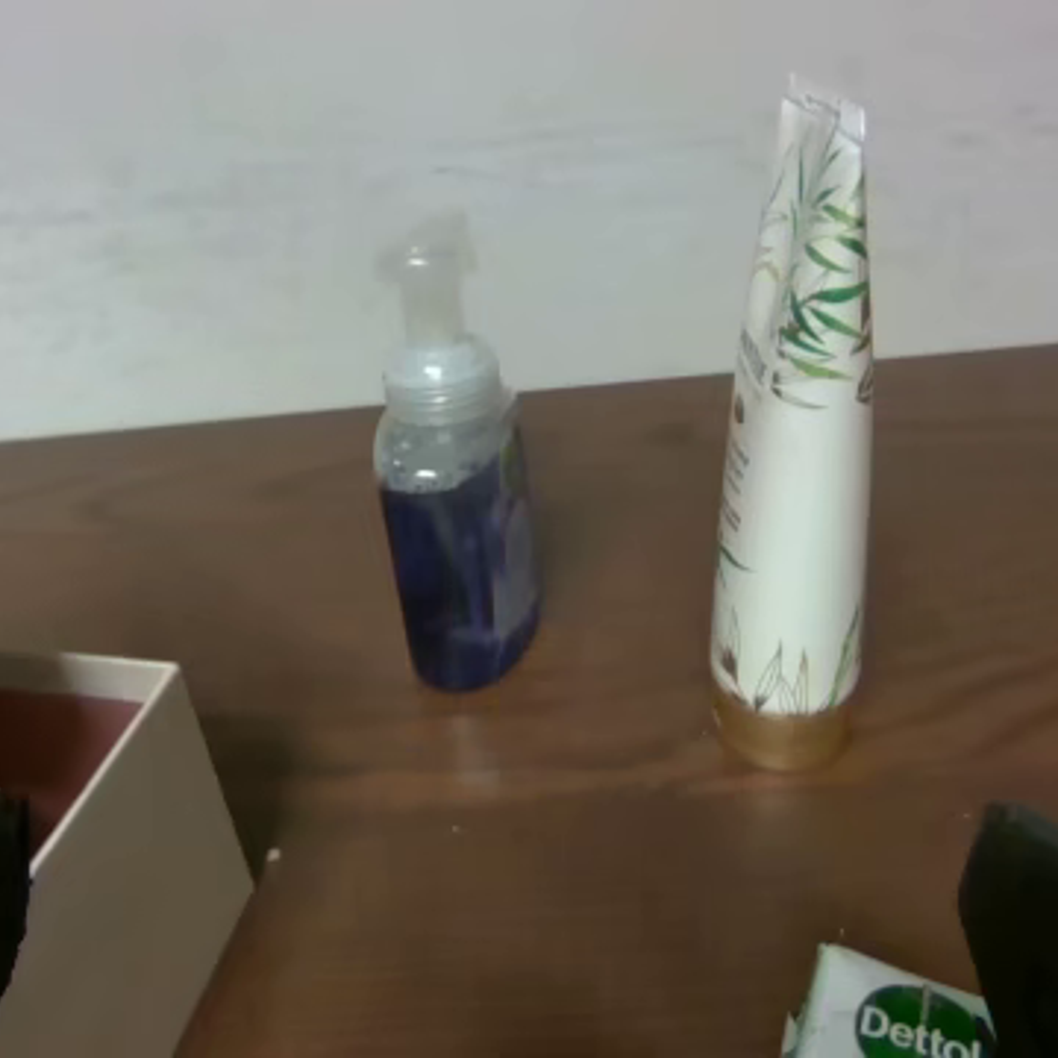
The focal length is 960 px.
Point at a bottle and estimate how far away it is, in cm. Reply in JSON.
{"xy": [451, 456], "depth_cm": 32.6}
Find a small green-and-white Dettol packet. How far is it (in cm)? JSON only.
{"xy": [883, 1012], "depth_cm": 21.6}
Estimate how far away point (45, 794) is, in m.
0.292
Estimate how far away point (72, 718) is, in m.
0.268
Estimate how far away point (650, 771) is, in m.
0.327
